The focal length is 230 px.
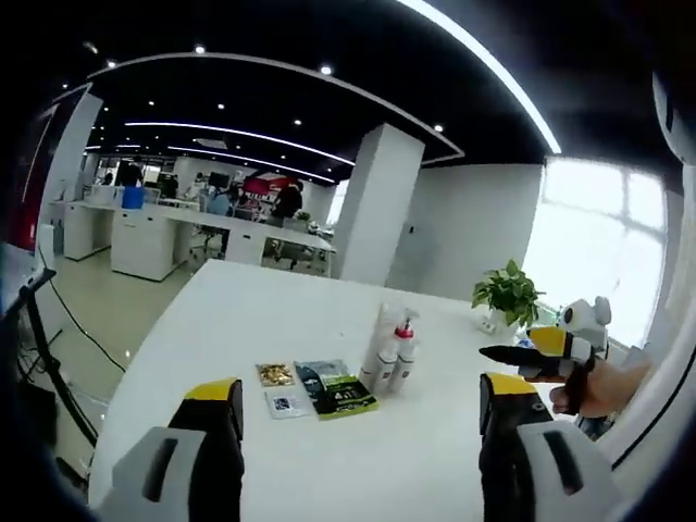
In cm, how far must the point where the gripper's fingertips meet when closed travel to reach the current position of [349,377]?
34.7

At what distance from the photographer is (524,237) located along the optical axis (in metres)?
2.084

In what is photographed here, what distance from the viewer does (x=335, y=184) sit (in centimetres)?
564.9

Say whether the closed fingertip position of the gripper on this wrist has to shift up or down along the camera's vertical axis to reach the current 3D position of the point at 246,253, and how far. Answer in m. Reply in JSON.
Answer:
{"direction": "up", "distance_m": 0.270}

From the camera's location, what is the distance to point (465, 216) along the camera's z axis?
2851mm

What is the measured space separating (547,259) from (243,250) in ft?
10.386

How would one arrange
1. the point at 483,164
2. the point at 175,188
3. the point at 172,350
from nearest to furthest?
the point at 172,350
the point at 483,164
the point at 175,188

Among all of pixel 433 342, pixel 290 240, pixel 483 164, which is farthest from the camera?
pixel 483 164

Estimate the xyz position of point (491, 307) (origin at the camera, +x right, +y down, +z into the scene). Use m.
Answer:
(0.684, 0.160, 1.039)

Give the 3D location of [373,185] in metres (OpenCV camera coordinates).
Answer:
(0.189, -1.136, 2.724)

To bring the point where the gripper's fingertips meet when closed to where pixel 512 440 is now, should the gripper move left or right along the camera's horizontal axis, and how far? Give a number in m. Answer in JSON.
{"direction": "right", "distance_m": 0.056}

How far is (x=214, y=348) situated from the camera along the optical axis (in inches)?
15.07

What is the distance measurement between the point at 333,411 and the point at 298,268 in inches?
132.09

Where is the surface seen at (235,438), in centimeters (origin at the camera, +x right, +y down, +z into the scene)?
(-4.8, 6.3, 6.3)

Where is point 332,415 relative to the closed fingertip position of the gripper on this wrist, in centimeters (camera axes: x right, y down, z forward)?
(-4.0, 17.6, 19.8)

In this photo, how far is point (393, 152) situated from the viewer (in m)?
2.667

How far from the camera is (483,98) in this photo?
1616 millimetres

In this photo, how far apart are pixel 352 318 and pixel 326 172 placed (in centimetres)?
565.6

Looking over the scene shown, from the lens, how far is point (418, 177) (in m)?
3.843

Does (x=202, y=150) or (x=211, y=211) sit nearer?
(x=211, y=211)

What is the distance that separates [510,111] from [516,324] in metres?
2.283

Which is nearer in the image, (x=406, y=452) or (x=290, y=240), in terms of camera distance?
(x=406, y=452)

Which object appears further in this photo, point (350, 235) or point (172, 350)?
point (350, 235)

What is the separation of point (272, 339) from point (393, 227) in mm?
2715

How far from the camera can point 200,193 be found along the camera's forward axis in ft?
12.302

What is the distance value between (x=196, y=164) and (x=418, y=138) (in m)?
5.642

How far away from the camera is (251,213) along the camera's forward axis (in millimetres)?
3597
